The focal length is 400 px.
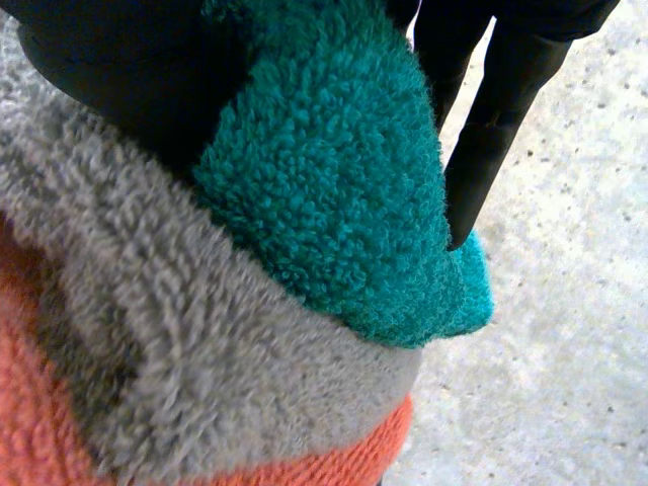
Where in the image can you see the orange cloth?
(61, 446)

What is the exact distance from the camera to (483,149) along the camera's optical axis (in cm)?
11.9

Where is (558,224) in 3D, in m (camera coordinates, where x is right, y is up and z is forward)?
(0.295, 0.019, 0.491)

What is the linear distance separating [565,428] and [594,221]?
0.827 ft

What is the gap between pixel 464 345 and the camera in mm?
487

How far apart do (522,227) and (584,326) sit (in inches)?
5.44

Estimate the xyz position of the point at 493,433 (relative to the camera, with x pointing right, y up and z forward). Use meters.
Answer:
(0.208, -0.233, 0.474)

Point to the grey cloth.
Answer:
(153, 343)

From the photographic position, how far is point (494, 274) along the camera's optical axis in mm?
492

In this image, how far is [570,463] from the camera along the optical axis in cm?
46.3

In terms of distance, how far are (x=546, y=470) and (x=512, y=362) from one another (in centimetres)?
12.7

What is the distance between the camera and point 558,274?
0.48 m

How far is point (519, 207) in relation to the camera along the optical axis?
498 millimetres

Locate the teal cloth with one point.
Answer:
(334,181)

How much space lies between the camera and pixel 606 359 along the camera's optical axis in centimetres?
47.0

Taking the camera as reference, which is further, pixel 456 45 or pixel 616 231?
pixel 616 231

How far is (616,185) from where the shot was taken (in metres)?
0.49

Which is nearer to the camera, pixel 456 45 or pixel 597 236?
pixel 456 45

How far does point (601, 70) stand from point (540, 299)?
0.30m
